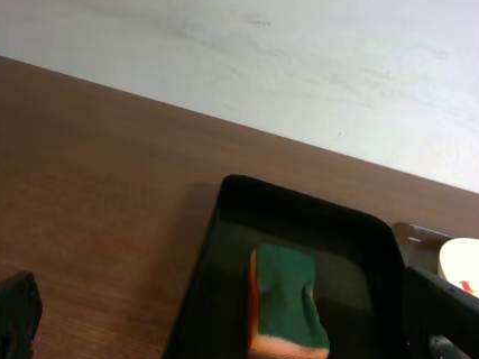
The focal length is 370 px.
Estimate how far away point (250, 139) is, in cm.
59.0
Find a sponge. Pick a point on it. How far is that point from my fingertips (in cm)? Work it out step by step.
Where the fingertips would meet: pixel (219, 288), depth ≈ 9.5 cm
Sponge: pixel (286, 333), depth ≈ 25.8 cm
Forward = object depth − fingertip depth = 25.8 − 9.5 = 16.3 cm
Right of the fingertips ≈ 4.6 cm
Down from the fingertips ≈ 9.0 cm
Total distance = √(forward² + right² + down²) = √(16.3² + 4.6² + 9.0²) = 19.2 cm
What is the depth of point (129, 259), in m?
0.317
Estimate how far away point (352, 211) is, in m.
0.391
